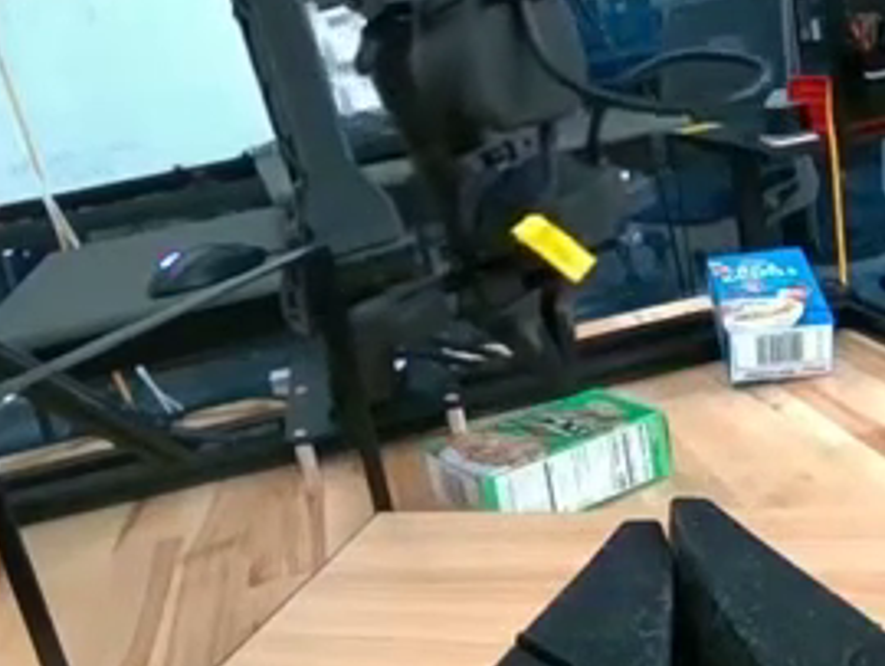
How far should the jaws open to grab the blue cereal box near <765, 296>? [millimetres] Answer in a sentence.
The real-world width of the blue cereal box near <765, 296> is close to 72 mm.
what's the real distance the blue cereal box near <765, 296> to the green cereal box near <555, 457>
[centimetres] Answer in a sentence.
The straight-line distance between the blue cereal box near <765, 296> and the green cereal box near <555, 457> is 24 cm.
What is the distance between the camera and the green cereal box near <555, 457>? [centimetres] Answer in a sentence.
The distance from the camera to the green cereal box near <555, 457> is 57 cm.
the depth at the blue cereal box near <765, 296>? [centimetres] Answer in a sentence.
Relative to the camera, the blue cereal box near <765, 296> sits at a depth of 73 cm.
